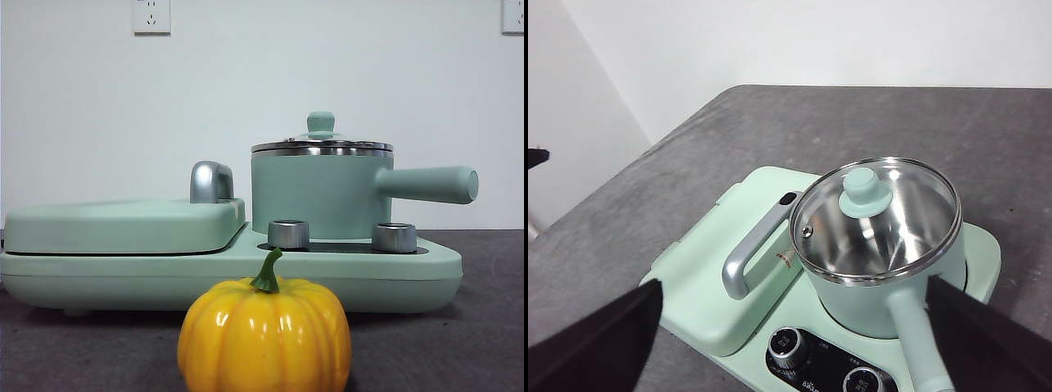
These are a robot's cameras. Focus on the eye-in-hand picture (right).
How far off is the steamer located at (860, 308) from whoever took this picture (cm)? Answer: 36.0
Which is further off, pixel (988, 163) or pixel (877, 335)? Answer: pixel (988, 163)
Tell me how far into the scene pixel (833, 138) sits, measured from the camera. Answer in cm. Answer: 77.0
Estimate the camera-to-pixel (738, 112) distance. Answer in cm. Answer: 99.9
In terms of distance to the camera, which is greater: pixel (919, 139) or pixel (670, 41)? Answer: pixel (670, 41)
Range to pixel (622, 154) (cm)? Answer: 160.8
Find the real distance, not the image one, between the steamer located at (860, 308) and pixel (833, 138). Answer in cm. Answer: 45.9
